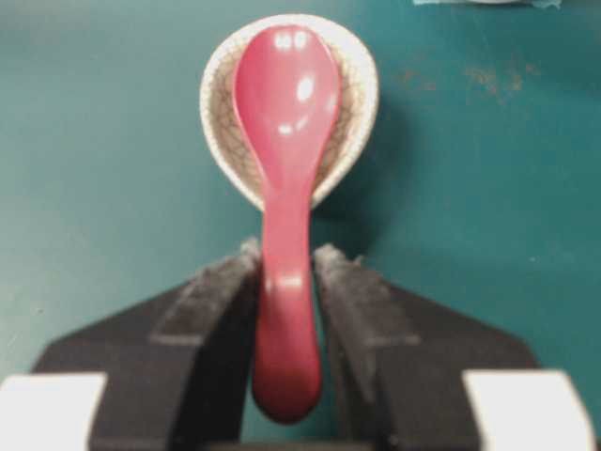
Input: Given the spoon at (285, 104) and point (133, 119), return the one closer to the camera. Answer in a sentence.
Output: Of the spoon at (285, 104) and point (133, 119), the camera is closer to the spoon at (285, 104).
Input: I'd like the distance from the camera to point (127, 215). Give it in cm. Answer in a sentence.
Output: Point (127, 215) sits 23.3 cm from the camera.
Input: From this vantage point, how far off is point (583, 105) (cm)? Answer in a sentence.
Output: Point (583, 105) lies at roughly 24.6 cm from the camera.
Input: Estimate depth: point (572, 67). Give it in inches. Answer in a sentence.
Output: Point (572, 67) lies at roughly 10.1 in from the camera.
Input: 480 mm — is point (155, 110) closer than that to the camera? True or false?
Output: True.
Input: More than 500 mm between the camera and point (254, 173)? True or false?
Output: False.
